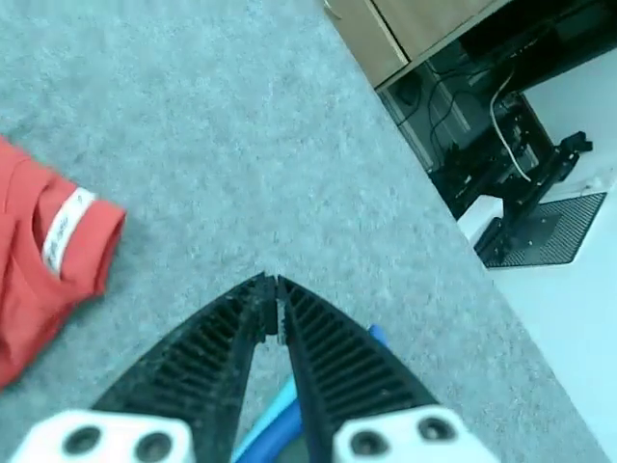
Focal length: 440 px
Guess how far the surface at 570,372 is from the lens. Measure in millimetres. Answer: 697 mm
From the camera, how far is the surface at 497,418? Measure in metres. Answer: 0.40 m
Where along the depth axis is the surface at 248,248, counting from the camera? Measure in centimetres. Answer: 32 cm
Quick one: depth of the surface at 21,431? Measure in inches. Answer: 10 in
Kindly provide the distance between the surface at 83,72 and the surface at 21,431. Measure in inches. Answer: 9 in
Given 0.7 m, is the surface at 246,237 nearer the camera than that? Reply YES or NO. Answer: YES
